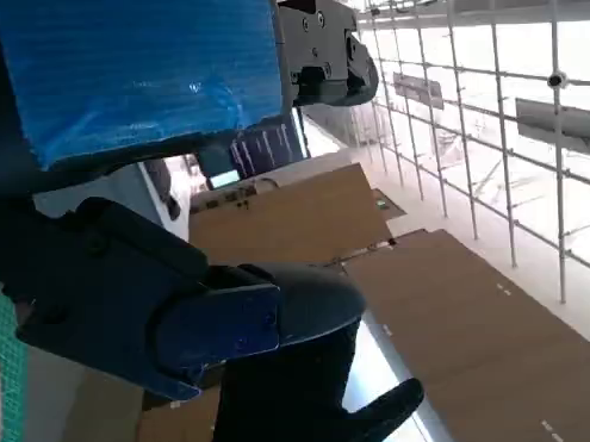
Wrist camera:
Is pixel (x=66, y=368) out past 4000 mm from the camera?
No.

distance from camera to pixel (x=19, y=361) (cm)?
~49.4 cm.

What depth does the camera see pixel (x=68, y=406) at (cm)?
~203.8 cm.

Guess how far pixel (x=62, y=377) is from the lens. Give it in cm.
~206.4 cm.

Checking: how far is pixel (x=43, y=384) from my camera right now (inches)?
~75.2 in.

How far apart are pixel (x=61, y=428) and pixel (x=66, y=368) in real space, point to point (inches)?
~11.1 in.

